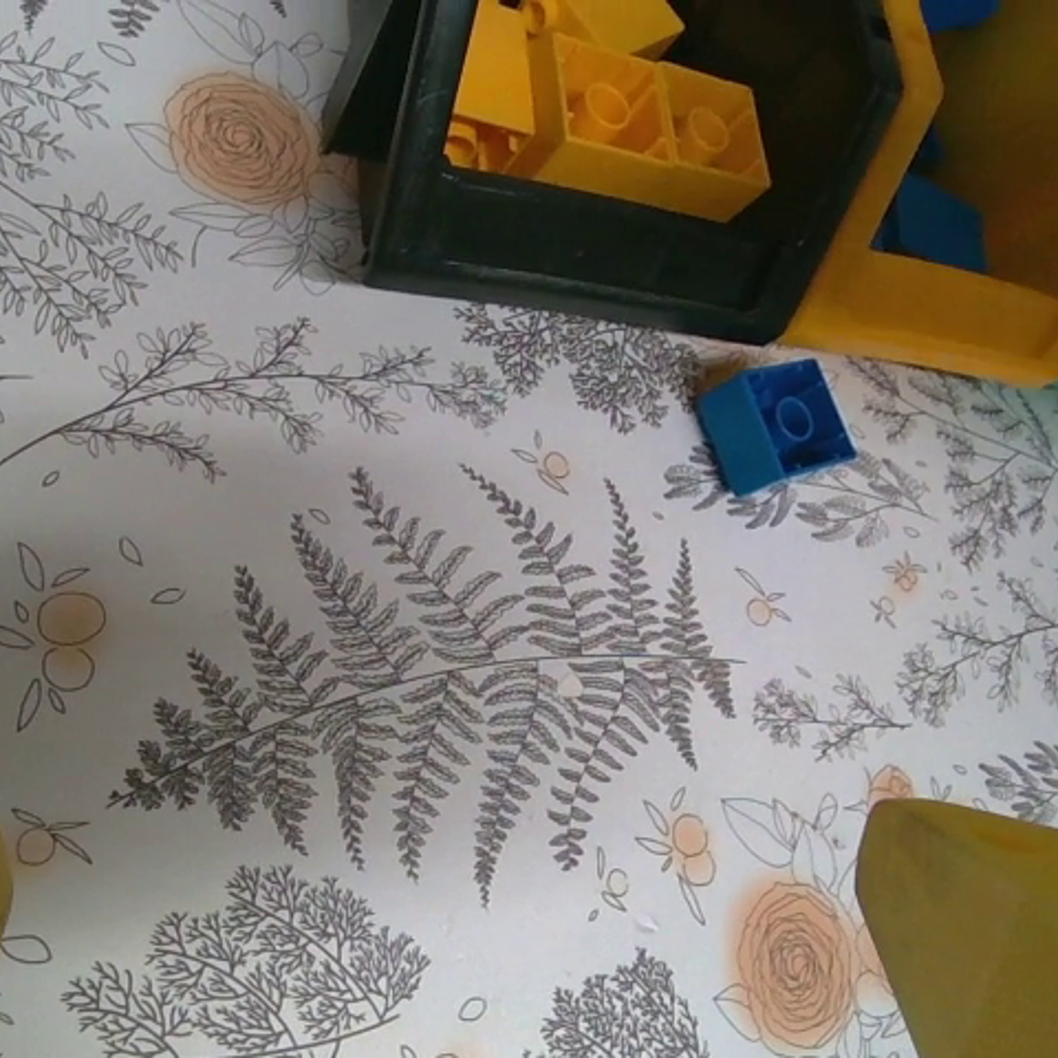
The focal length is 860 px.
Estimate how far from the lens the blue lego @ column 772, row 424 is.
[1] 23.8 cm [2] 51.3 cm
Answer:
[1]
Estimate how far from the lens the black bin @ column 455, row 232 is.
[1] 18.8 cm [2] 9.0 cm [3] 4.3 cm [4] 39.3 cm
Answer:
[1]
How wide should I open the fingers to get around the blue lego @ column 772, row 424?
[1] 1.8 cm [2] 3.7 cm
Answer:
[2]
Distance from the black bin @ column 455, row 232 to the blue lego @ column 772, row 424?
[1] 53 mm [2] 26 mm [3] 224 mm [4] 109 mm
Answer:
[4]
